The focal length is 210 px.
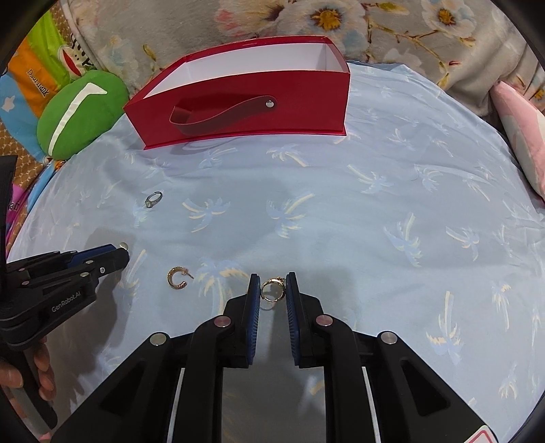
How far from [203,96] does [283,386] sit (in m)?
0.30

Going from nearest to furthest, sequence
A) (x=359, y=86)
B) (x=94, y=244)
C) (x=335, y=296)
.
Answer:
(x=335, y=296), (x=94, y=244), (x=359, y=86)

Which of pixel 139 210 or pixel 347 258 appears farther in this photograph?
pixel 139 210

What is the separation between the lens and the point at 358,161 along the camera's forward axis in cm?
22.0

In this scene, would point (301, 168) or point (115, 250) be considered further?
point (301, 168)

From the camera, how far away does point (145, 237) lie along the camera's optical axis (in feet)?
0.59

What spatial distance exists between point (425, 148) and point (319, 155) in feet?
0.57

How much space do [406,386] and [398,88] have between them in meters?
0.50

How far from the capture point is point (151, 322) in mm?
131

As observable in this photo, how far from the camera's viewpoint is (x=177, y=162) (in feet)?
0.82

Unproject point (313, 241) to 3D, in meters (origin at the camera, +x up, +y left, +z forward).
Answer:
(-0.010, -0.030, 0.163)

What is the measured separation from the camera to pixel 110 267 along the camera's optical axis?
0.445 ft

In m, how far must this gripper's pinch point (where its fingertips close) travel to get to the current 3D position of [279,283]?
0.01

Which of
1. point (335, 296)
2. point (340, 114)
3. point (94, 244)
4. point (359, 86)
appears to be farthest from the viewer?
point (359, 86)

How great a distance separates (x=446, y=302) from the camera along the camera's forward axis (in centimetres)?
11.7

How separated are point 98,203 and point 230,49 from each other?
398 millimetres

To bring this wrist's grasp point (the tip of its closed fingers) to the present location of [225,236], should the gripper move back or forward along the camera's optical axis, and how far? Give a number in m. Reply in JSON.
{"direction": "forward", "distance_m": 0.044}

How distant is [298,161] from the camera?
22.5 centimetres

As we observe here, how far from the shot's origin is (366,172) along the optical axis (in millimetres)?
207

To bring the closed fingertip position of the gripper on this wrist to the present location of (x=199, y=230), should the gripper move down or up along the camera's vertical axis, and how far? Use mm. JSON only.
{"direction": "up", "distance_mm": 35}

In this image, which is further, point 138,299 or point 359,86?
point 359,86

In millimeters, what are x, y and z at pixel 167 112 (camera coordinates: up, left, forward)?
(165, 152, 240)

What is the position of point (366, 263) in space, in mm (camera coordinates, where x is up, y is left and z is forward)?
(-26, -69, 147)

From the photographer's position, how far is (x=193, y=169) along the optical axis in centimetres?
23.6

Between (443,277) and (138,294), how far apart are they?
25.5 centimetres

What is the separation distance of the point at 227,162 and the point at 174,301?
0.17 meters

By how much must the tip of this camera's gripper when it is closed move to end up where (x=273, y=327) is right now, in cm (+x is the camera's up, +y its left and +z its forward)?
(-2.7, 0.1, -0.3)
